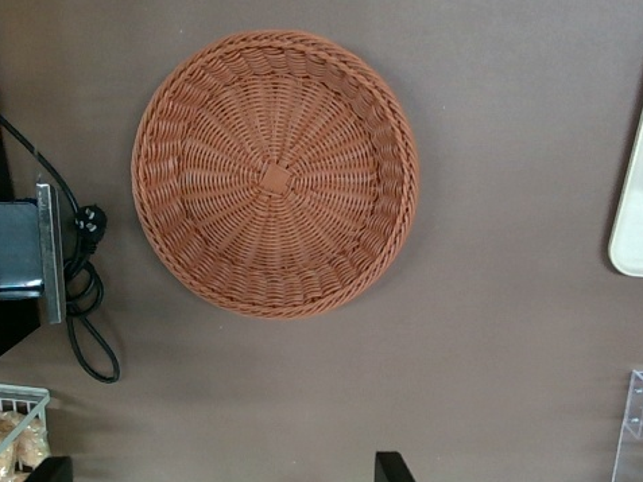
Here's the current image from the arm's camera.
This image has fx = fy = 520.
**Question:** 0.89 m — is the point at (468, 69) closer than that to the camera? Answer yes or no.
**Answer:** yes

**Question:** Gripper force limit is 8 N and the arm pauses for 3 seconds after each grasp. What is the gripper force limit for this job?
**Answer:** The gripper force limit is 8 N.

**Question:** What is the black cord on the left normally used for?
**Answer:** Supplying electrical power

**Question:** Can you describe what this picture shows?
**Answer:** A round woven basket sits on a plain grey-brown surface, with a coiled black cable, a metal bracket and a few other items partly visible around the edges.

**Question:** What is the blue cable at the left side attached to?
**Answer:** The cable is black, not blue.

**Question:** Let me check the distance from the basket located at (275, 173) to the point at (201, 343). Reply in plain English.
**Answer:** Looks like 0.234 m.

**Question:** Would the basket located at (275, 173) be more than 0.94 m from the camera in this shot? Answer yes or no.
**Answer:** no

